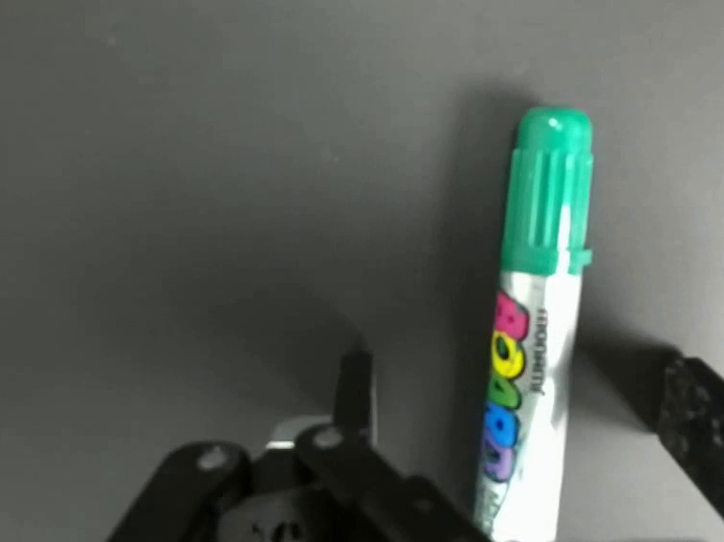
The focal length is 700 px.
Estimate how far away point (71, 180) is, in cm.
15.8
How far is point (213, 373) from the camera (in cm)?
16.8
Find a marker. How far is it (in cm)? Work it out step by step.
Location: (546, 254)
Edges: (494, 321), (573, 330)
Apparent size = sqrt((573 - 494)^2 + (330 - 321)^2) = 80 px
Actual size ≈ 1.7 cm
Distance from the camera = focal length * actual size / apparent size = 700 * 1.7 / 80 = 14.9 cm
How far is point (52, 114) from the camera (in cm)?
15.5
